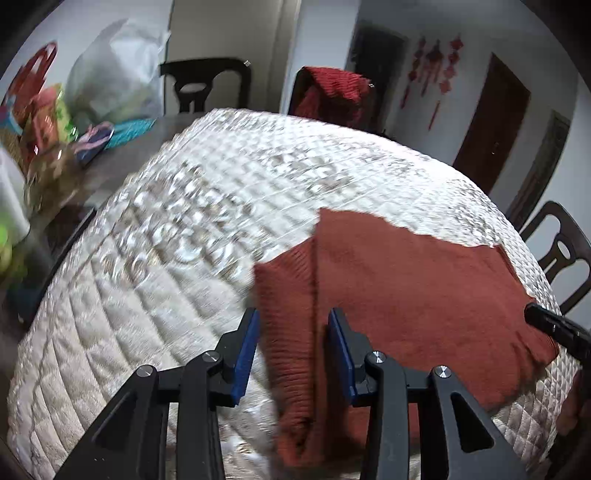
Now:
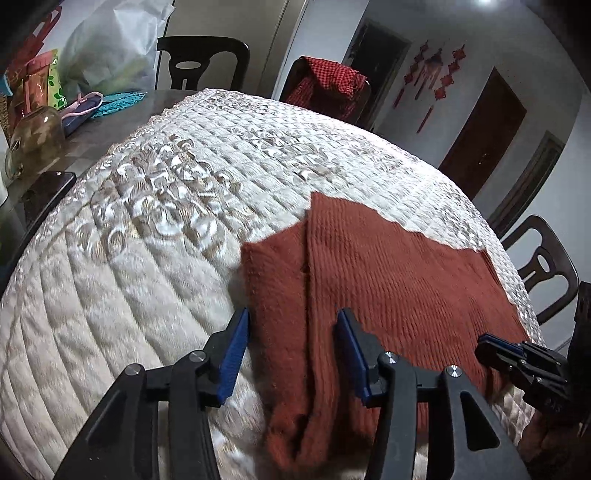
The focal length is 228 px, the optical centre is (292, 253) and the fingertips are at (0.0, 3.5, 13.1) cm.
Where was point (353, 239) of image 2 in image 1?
[360, 250]
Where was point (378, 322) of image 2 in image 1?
[384, 330]
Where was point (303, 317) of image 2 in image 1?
[311, 328]
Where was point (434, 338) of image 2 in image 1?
[443, 340]
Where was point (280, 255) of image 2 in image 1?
[290, 271]
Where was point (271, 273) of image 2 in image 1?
[281, 290]
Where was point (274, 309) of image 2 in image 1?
[284, 322]
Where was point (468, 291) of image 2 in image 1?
[482, 288]
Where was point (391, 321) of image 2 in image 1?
[398, 327]
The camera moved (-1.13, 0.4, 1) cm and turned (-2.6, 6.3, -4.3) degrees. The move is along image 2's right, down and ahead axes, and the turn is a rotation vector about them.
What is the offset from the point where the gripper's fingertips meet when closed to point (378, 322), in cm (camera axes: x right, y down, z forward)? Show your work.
Match in image 1: (384, 330)
Lens distortion: too large to triangulate
Estimated depth ~ 12.8 cm
Right of the camera ~ 5.3 cm
Down from the camera ~ 4.2 cm
From the fingertips = (right, down, depth) - fingertips = (5.3, 4.2, 12.8) - (0.0, 3.5, 13.1) = (5.3, 0.7, -0.3) cm
If I closed now, would that point be between the fingertips? no
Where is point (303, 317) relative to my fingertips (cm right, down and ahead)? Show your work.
Match in image 1: (311, 328)
Lens distortion: small
With the camera's turn undone = (311, 328) rotated by (2.6, -6.3, 4.3) degrees = (281, 317)
Shift in x = 281 - 303 = -22 px
Pixels from centre = 281 - 292 = -11 px
Depth = (focal length * move right - pixels from centre * move ahead) / shift = (228 * (-1.13) - (-11) * 1) / (-22) = (-257.64 - (-11)) / (-22) = -246.64 / (-22) = 11.2 cm
Right of the camera = (x - centre x) * depth / focal length = (303 - 292) * 11.2 / 228 = 0.5 cm
Down from the camera = (y - centre y) * depth / focal length = (317 - 253) * 11.2 / 228 = 3.1 cm
From the fingertips = (right, down, depth) - fingertips = (0.5, 3.1, 11.2) - (0.0, 3.5, 13.1) = (0.5, -0.4, -1.9) cm
If I closed now, would that point be between the fingertips? yes
